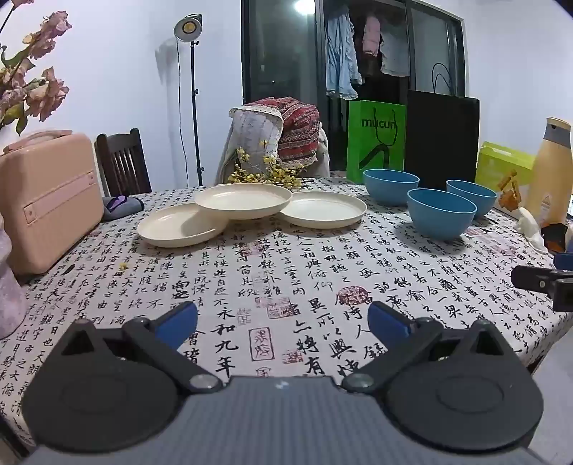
**Question:** please estimate depth for point [445, 226]
(in inches) Number only.
**Answer:** 16.8

**Question:** Determine the distance from point [183, 69] to point [315, 314]. (in inches) Number only.
**Answer:** 77.7

**Question:** camera to point [475, 247] longer than camera to point [497, 297]?
**Answer:** yes

**Question:** Which object, point [312, 315] or point [183, 69], has more distance to the camera?
**Answer:** point [183, 69]

**Question:** Along the viewing direction, how far away is point [177, 156]? (in inches) Number only.
**Answer:** 75.9

**Question:** Quick one: depth of point [315, 314]? (in inches) Number only.
**Answer:** 12.1

